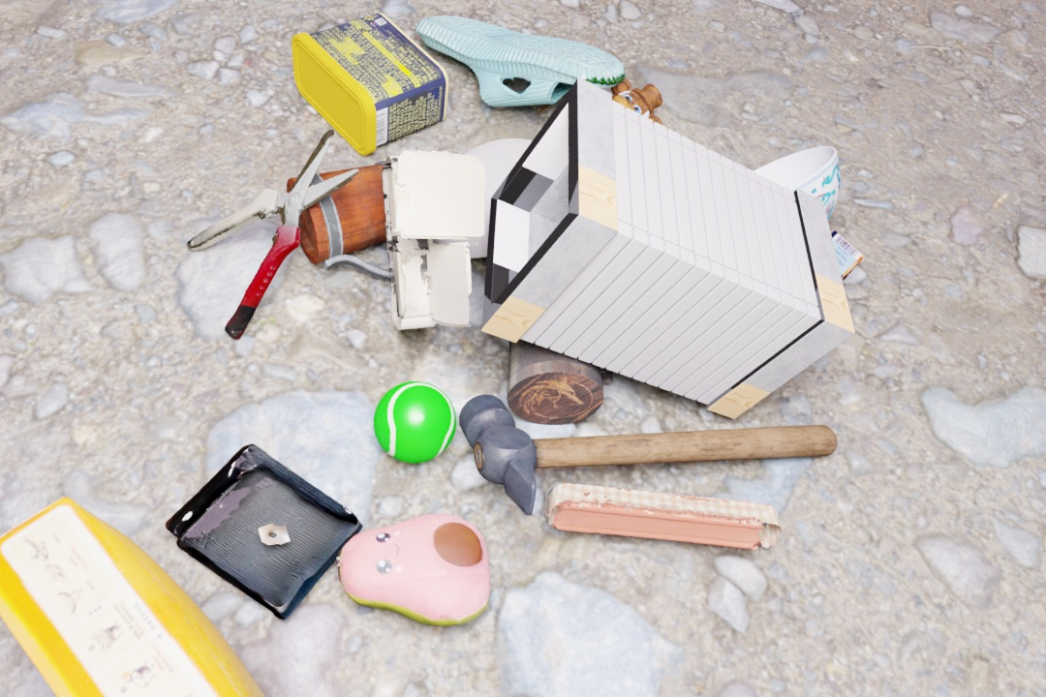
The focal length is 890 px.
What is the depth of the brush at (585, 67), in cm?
102.0
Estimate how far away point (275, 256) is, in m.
0.76
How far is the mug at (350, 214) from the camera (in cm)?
82.0
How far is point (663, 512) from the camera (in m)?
0.68
